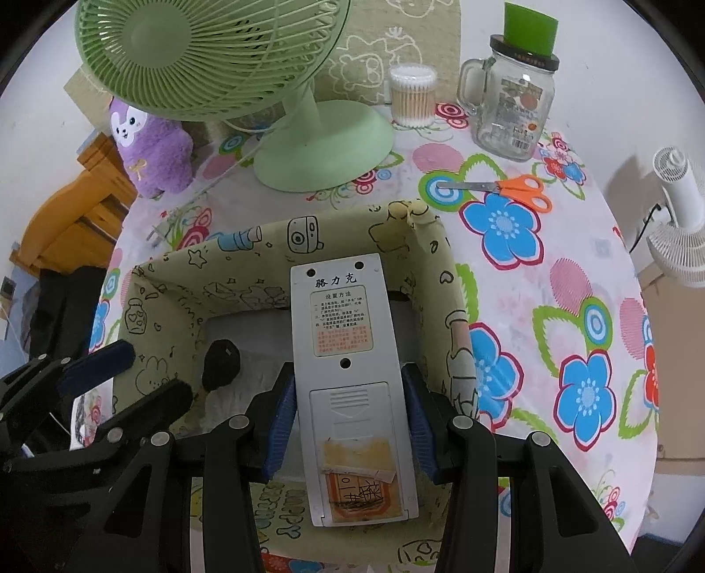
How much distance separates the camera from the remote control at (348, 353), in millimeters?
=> Approximately 108 millimeters.
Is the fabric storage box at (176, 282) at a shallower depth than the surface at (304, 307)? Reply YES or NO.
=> NO.
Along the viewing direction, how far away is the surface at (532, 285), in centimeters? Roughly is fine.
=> Approximately 19 centimeters.
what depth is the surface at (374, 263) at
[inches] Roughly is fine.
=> Approximately 5 inches.
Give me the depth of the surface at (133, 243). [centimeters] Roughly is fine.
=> Approximately 30 centimeters.
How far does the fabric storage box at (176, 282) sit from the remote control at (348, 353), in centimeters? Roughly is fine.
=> Approximately 12 centimeters.
